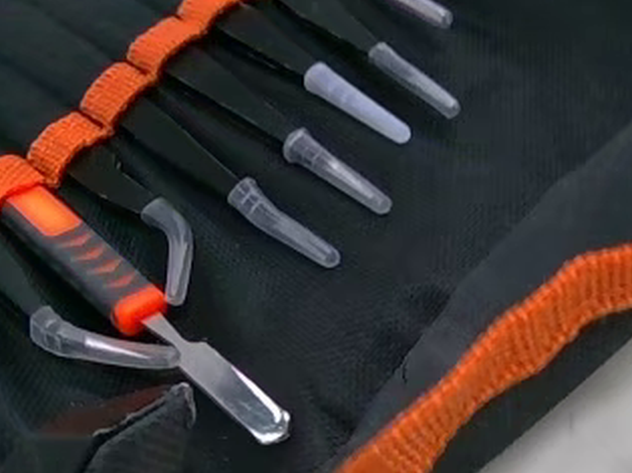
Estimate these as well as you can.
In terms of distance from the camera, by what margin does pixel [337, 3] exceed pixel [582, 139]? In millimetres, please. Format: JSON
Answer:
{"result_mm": 27}
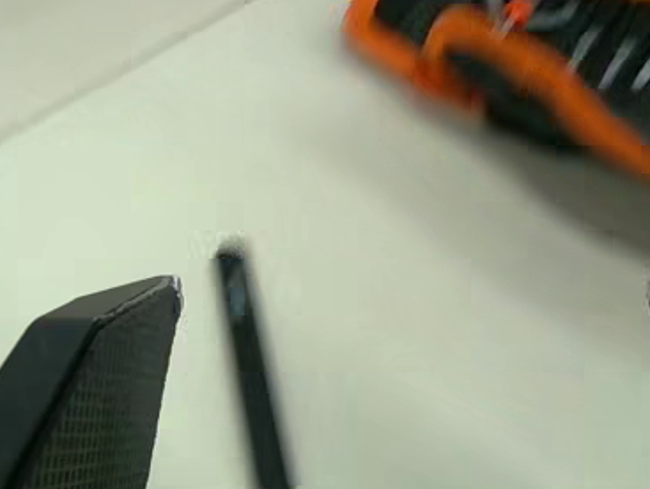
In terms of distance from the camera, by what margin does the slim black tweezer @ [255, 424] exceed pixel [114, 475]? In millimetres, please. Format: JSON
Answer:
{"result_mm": 92}
